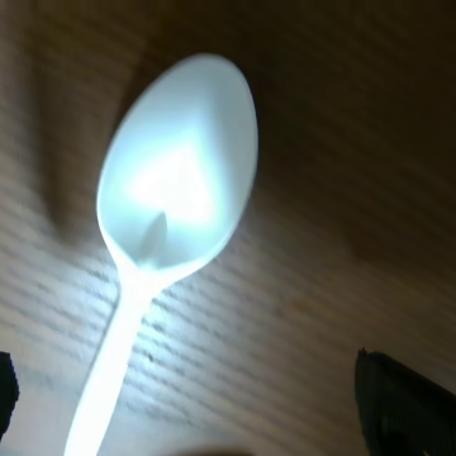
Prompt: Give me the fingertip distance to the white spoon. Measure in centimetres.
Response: 5.1 centimeters

